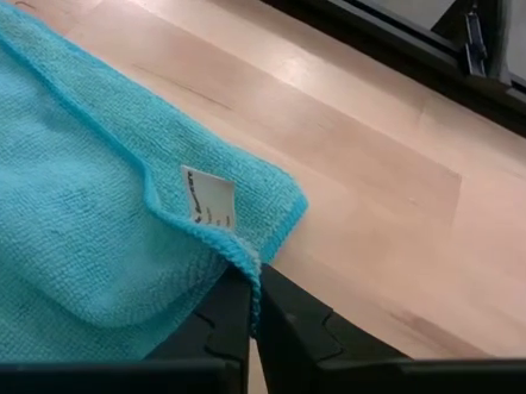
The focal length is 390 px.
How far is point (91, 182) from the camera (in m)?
0.16
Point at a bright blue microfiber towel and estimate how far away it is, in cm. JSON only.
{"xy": [30, 256], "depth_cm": 13.8}
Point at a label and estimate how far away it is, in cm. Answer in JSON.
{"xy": [210, 189], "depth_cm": 16.8}
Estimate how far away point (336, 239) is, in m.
0.18
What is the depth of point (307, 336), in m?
0.07
